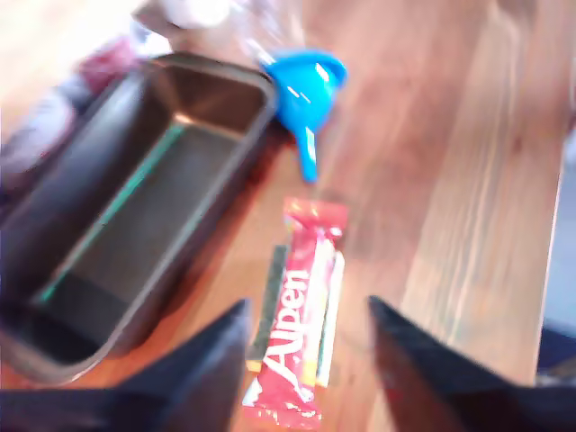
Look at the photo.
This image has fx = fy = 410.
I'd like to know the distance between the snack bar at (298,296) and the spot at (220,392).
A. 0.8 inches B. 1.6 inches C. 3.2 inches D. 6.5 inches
D.

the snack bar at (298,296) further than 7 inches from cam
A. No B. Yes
B.

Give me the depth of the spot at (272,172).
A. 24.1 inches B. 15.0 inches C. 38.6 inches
B.

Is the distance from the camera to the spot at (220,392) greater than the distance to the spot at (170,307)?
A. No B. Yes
A.

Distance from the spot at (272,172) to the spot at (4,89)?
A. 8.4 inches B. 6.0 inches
A.

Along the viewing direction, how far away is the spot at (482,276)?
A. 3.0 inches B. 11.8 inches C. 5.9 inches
B.

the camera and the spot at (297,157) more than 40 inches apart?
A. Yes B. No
B.

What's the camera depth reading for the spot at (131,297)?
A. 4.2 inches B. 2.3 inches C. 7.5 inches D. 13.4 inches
D.

